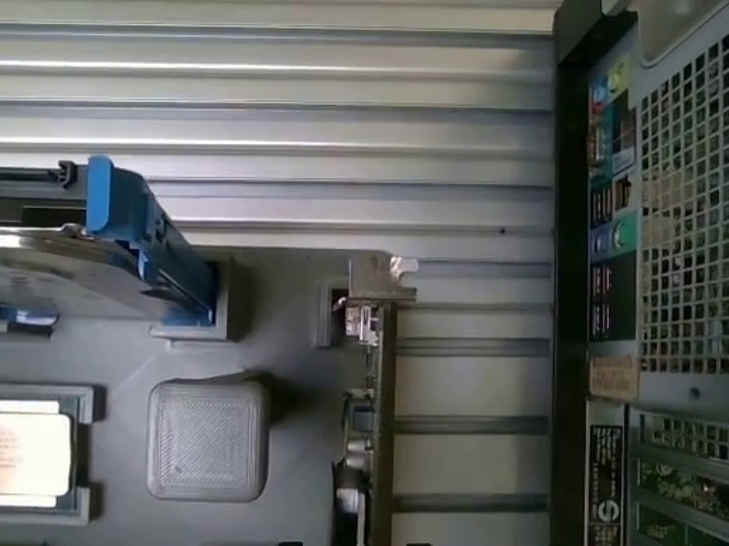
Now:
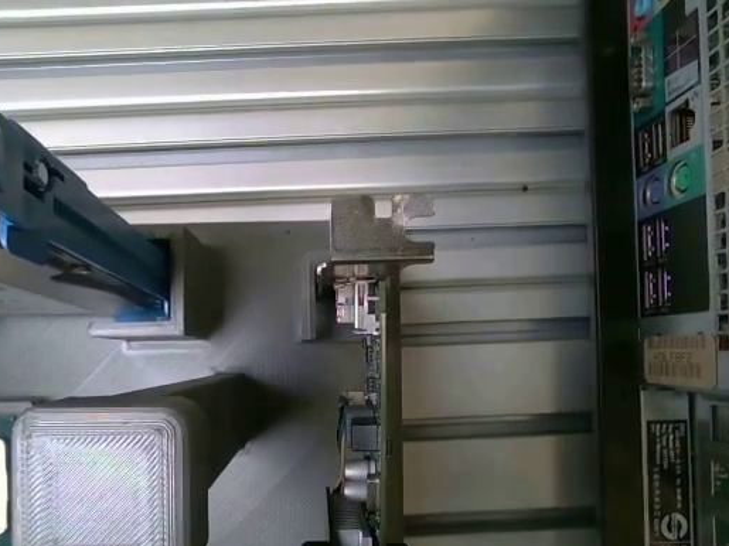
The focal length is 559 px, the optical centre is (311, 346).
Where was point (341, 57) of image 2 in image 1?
[358, 115]
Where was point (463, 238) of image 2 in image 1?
[451, 269]
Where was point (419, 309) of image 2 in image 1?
[412, 325]
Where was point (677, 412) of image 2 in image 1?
[614, 419]
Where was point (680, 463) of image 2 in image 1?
[615, 460]
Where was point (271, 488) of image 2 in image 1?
[284, 467]
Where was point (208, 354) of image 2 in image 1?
[238, 354]
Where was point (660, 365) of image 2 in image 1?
[600, 380]
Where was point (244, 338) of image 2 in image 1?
[268, 343]
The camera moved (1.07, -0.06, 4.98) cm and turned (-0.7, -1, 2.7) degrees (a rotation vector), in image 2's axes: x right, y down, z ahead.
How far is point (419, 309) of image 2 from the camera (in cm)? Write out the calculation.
Same point in image 1: (412, 325)
Lens distortion: small
Corrected for the turn = (412, 325) rotated by (0.7, 1, -2.7) degrees = (421, 313)
Shift in y = 313 - 309 = 4 px, too small to triangulate
Estimated depth ≈ 23.3 cm
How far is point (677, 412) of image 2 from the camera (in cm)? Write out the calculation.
Same point in image 1: (614, 419)
Lens distortion: small
Corrected for the turn = (614, 419) rotated by (0.7, 1, -2.7) degrees = (629, 398)
Shift in x = 629 - 677 = -48 px
Pixels from centre = 629 - 311 = 318 px
Depth = (focal length × move right - pixels from centre × move ahead) / shift = (559 × 1.07 - 318 × 4.98) / (-48) = (598.13 - 1583.64) / (-48) = -985.51 / (-48) = 20.5 cm
